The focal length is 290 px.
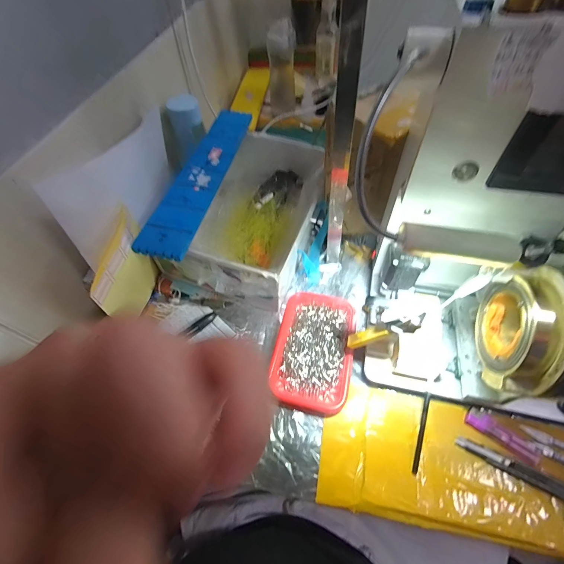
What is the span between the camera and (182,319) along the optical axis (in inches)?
18.72

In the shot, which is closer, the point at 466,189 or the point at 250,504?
the point at 466,189

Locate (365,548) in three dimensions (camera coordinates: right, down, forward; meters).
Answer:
(0.108, 0.345, 0.377)

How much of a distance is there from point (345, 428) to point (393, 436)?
5.8 centimetres

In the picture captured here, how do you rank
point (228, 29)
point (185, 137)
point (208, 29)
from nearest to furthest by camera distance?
point (185, 137)
point (208, 29)
point (228, 29)

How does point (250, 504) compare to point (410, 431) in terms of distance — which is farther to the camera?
point (250, 504)

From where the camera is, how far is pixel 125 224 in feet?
1.19

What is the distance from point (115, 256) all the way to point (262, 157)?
33.1 centimetres

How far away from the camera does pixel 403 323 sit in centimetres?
31.6

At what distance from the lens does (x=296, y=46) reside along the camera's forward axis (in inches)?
28.08

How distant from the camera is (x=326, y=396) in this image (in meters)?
0.39

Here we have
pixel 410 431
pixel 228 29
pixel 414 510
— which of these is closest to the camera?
pixel 414 510

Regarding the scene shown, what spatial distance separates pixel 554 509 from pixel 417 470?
0.14 meters

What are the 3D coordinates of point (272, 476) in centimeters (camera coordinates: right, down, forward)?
(-1.1, 22.9, 34.3)

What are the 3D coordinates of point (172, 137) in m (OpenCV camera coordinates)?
(-0.210, -0.276, 0.556)

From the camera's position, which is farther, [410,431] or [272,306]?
[272,306]

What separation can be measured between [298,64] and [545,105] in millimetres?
702

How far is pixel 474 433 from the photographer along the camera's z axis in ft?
1.16

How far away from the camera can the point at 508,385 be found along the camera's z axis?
0.863ft

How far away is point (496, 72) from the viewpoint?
0.672 ft

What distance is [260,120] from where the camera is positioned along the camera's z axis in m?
0.84

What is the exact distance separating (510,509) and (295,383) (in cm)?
26.6

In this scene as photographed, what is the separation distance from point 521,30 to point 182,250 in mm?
371
